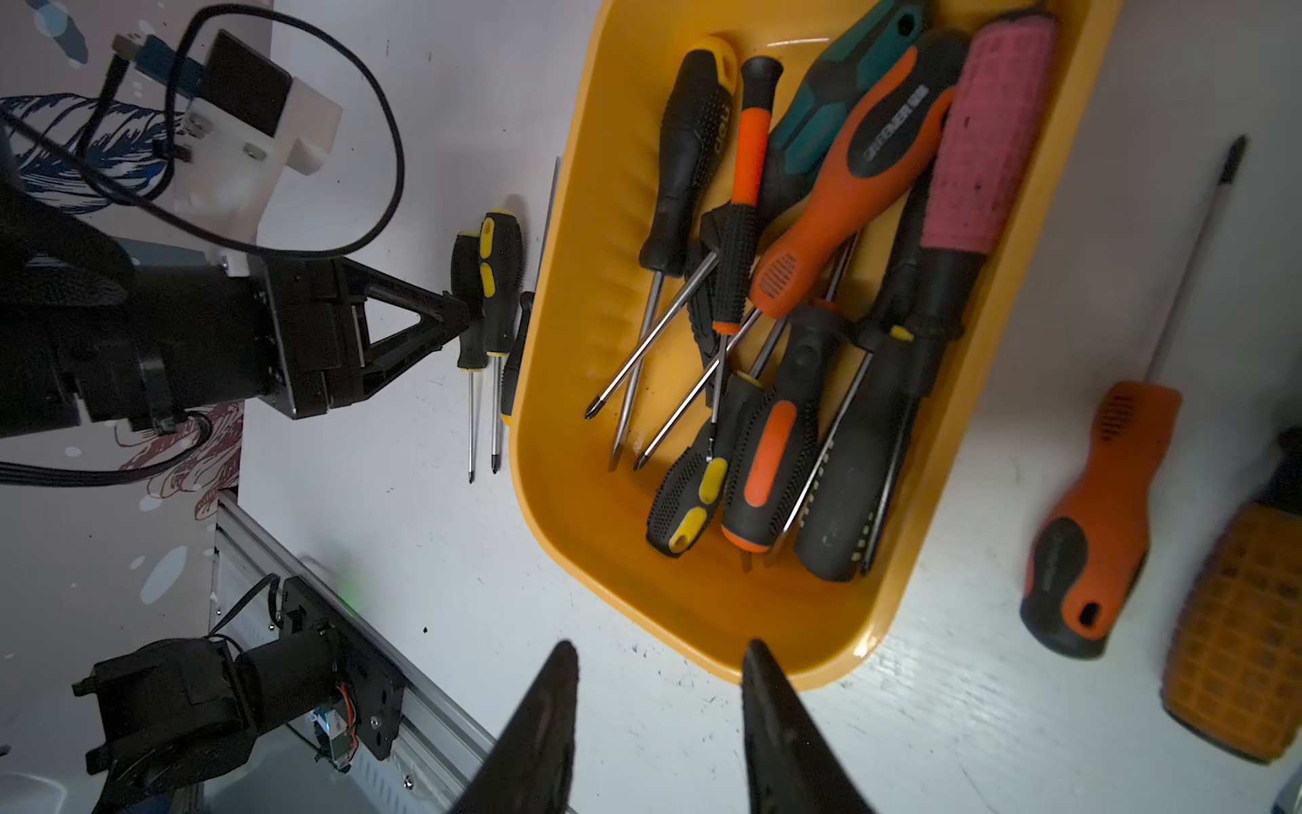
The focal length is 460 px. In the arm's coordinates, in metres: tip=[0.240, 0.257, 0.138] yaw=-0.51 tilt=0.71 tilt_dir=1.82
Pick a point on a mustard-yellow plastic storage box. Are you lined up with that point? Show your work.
Mustard-yellow plastic storage box: pixel (621, 536)
Going straight down, the gripper lands at: (787, 544)
Gap right in the image ≈ -0.072 m
Gap up in the image ≈ -0.004 m
Image right, in the arm's axes = (cos(yaw), sin(yaw)) = (cos(-0.51), sin(-0.51)) = (0.873, -0.488)
Image up, in the arm's axes = (-sin(yaw), cos(yaw)) = (0.488, 0.873)
Move = gap right × image right + gap up × image up = -0.072 × (0.873, -0.488) + (-0.004) × (0.488, 0.873) = (-0.065, 0.032) m
Goal = tip + move = (0.240, 0.257) + (-0.065, 0.032) = (0.175, 0.289) m
Distance to move = √((-0.065)² + 0.032²) = 0.072 m
Lined up (within 0.02 m)? 0.072 ≥ 0.02, so no
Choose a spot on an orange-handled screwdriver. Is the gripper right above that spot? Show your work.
Orange-handled screwdriver: pixel (1100, 507)
Going straight down, the gripper lands at: (787, 544)
Gap right in the image ≈ 0.095 m
Gap up in the image ≈ 0.022 m
Image right, in the arm's axes = (cos(yaw), sin(yaw)) = (cos(-0.51), sin(-0.51)) = (0.873, -0.488)
Image up, in the arm's axes = (-sin(yaw), cos(yaw)) = (0.488, 0.873)
Move = gap right × image right + gap up × image up = 0.095 × (0.873, -0.488) + 0.022 × (0.488, 0.873) = (0.094, -0.027) m
Goal = tip + move = (0.240, 0.257) + (0.094, -0.027) = (0.334, 0.230) m
Distance to move = √(0.094² + (-0.027)²) = 0.098 m
Lined up (within 0.02 m)? 0.098 ≥ 0.02, so no
